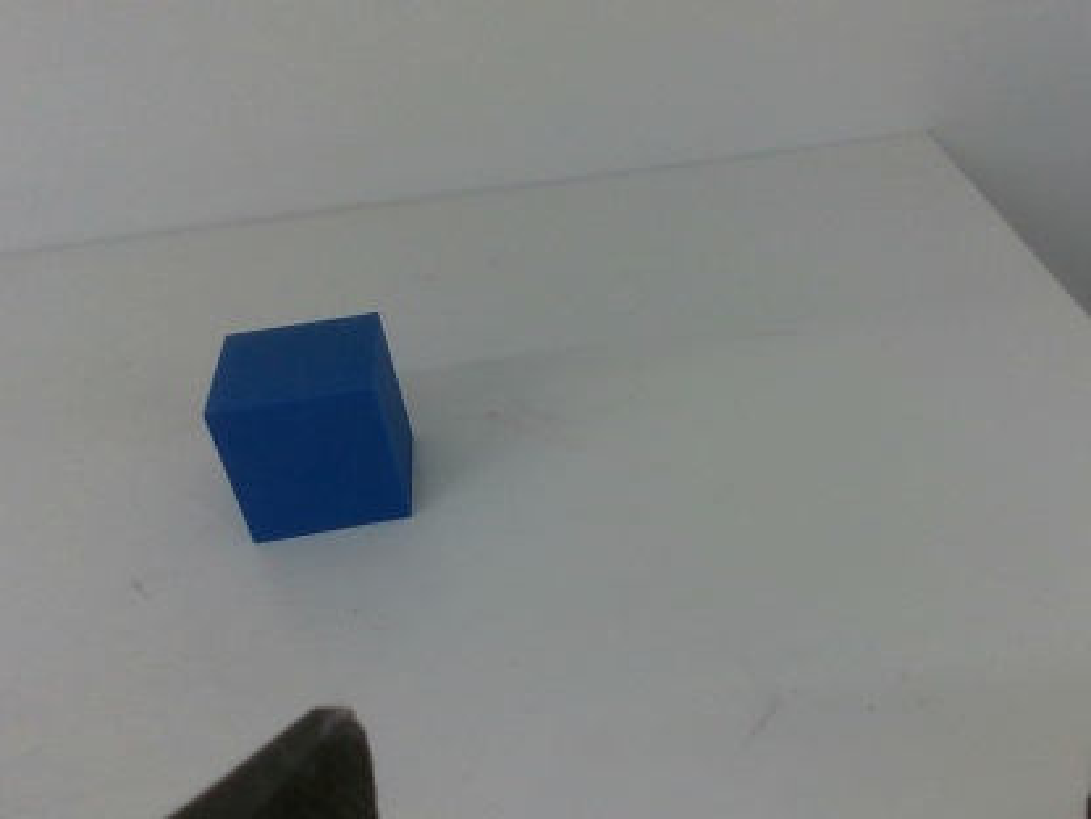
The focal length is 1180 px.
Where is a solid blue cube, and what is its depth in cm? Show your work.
Position in the image: (308, 418)
Opposite edges: (291, 327), (326, 529)
Span in pixels = √((326 − 291)² + (529 − 327)²) = 205 px
True span ≈ 6.8 cm
Distance = focal length × true span ÷ span in pixels = 1180 × 6.8 ÷ 205 = 39.1 cm
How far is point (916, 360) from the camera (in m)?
0.443
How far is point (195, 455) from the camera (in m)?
0.436
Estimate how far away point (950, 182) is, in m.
0.575
